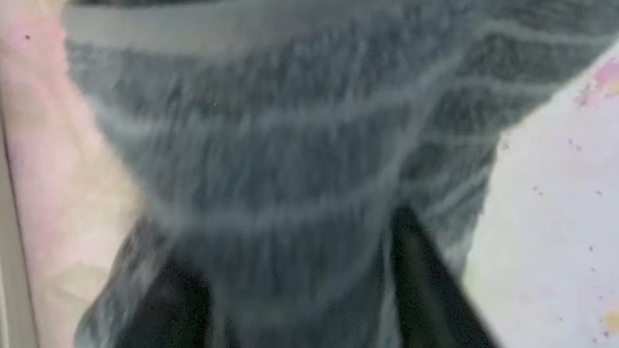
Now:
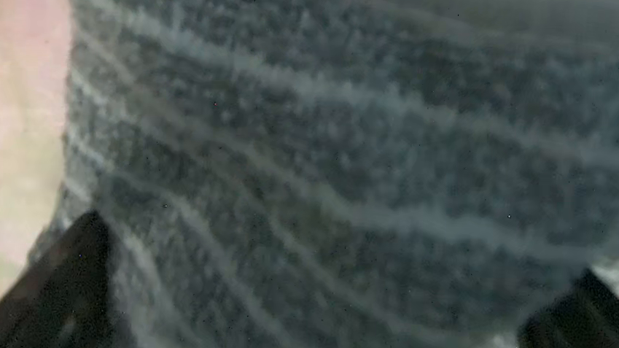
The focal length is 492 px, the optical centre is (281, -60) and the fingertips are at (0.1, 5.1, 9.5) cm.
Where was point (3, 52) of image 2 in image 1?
[59, 109]
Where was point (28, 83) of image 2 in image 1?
[76, 125]
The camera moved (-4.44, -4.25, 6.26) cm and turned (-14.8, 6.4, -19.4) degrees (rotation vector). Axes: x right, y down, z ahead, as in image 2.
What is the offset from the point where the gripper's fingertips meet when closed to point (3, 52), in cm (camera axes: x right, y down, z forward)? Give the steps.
In image 1: (59, 109)
Lens distortion: small
With the camera's turn undone = (59, 109) rotated by (14.8, -6.4, 19.4) degrees = (-25, -109)
Shift in y = -109 - 52 = -161 px
Pixels from centre = -109 - (-60) = -49 px
Depth = (focal length · move down - pixels from centre · move ahead) / shift = (492 · (-4.25) - (-49) · 6.26) / (-161) = (-2091 - (-306.74)) / (-161) = -1784.26 / (-161) = 11.1 cm
Right of the camera ≈ -6.3 cm
Down from the camera ≈ 2.3 cm
From the fingertips = (right, down, depth) - fingertips = (-6.3, 2.3, 11.1) - (0.1, 5.1, 9.5) = (-6.4, -2.8, 1.6) cm
Between the fingers? no
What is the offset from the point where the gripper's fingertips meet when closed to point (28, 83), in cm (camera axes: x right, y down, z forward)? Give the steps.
In image 1: (76, 125)
Lens distortion: small
With the camera's turn undone = (76, 125) rotated by (14.8, -6.4, 19.4) degrees = (-11, -88)
Shift in y = -88 - 83 = -171 px
Pixels from centre = -88 - (-60) = -28 px
Depth = (focal length · move down - pixels from centre · move ahead) / shift = (492 · (-4.25) - (-28) · 6.26) / (-171) = (-2091 - (-175.28)) / (-171) = -1915.72 / (-171) = 11.2 cm
Right of the camera ≈ -5.8 cm
Down from the camera ≈ 3.0 cm
From the fingertips = (right, down, depth) - fingertips = (-5.8, 3.0, 11.2) - (0.1, 5.1, 9.5) = (-5.9, -2.1, 1.7) cm
Between the fingers? no
